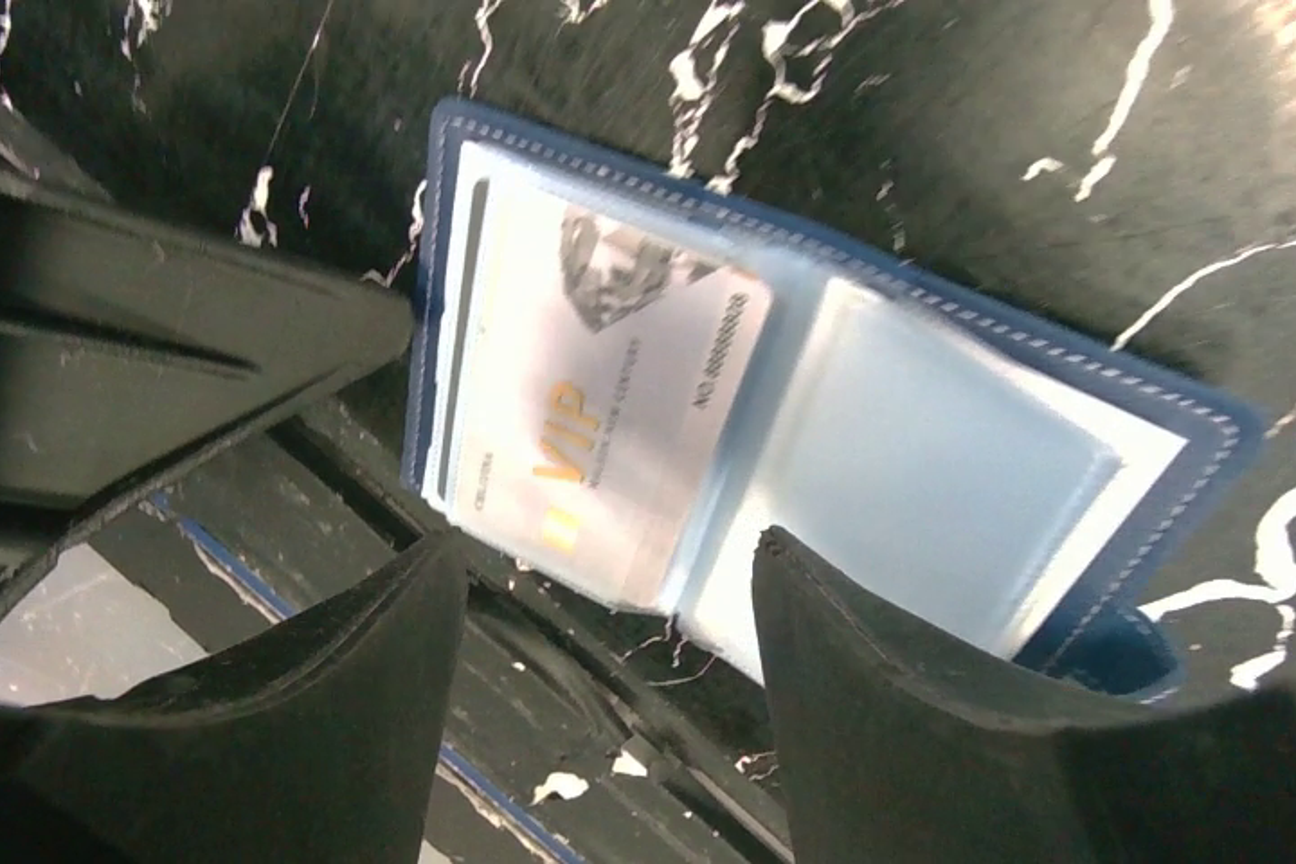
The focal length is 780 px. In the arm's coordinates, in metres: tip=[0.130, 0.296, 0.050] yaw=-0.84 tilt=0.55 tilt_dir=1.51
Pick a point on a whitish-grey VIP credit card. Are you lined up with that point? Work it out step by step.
Whitish-grey VIP credit card: pixel (607, 341)
Spot straight below the gripper: (651, 477)
Offset right in the image ≈ -0.010 m
Offset up in the image ≈ 0.031 m
Image right, in the arm's axes = (cos(yaw), sin(yaw)) = (cos(-0.84), sin(-0.84)) = (0.667, -0.745)
Image up, in the arm's axes = (-sin(yaw), cos(yaw)) = (0.745, 0.667)
Move = offset right × image right + offset up × image up = -0.010 × (0.667, -0.745) + 0.031 × (0.745, 0.667) = (0.016, 0.028) m
Target = tip + move = (0.130, 0.296) + (0.016, 0.028) = (0.146, 0.324) m
Distance to move = √(0.016² + 0.028²) = 0.032 m
Lined up (within 0.02 m)? 0.032 ≥ 0.02, so no
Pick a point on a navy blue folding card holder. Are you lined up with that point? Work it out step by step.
Navy blue folding card holder: pixel (1095, 643)
Spot straight below the gripper: (651, 477)
Offset right in the image ≈ 0.094 m
Offset up in the image ≈ -0.025 m
Image right, in the arm's axes = (cos(yaw), sin(yaw)) = (cos(-0.84), sin(-0.84)) = (0.667, -0.745)
Image up, in the arm's axes = (-sin(yaw), cos(yaw)) = (0.745, 0.667)
Move = offset right × image right + offset up × image up = 0.094 × (0.667, -0.745) + (-0.025) × (0.745, 0.667) = (0.044, -0.087) m
Target = tip + move = (0.130, 0.296) + (0.044, -0.087) = (0.174, 0.209) m
Distance to move = √(0.044² + (-0.087)²) = 0.097 m
Lined up (within 0.02 m)? 0.097 ≥ 0.02, so no
